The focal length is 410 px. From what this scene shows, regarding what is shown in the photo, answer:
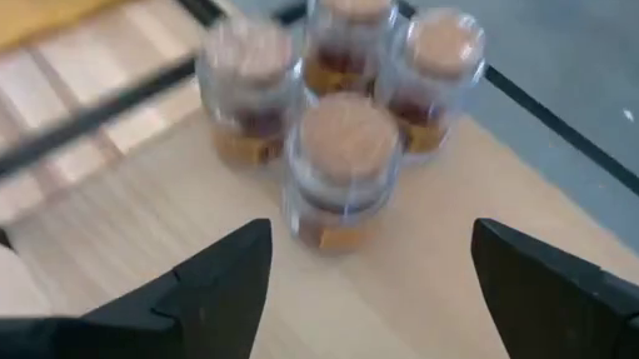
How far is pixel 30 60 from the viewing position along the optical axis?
387mm

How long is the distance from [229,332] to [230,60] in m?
0.09

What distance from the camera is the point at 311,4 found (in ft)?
0.53

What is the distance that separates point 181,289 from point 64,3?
1.512 feet

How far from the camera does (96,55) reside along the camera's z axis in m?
0.40

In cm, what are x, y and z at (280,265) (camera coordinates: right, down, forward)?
(-1.5, 3.4, 16.4)

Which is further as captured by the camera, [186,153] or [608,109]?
[608,109]

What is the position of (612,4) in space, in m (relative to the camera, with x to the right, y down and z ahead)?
(1.355, -0.810, 1.785)

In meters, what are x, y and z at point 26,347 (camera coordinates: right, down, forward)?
(-0.025, 0.014, 0.036)

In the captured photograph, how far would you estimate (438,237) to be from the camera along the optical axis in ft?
0.57

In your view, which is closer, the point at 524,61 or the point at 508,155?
the point at 508,155

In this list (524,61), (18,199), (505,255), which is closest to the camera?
(505,255)

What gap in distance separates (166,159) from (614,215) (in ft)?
4.88

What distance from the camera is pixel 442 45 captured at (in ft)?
0.47

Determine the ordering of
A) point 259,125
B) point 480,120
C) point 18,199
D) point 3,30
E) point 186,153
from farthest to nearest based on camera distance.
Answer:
point 480,120, point 3,30, point 18,199, point 186,153, point 259,125

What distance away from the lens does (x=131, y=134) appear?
35.7 centimetres

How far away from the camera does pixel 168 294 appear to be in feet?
0.22

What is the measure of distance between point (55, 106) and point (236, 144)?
284mm

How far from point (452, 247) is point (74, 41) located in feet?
1.34

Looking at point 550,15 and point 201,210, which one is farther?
point 550,15

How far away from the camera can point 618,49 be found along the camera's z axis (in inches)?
64.55

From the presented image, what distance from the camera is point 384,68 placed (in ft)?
0.51
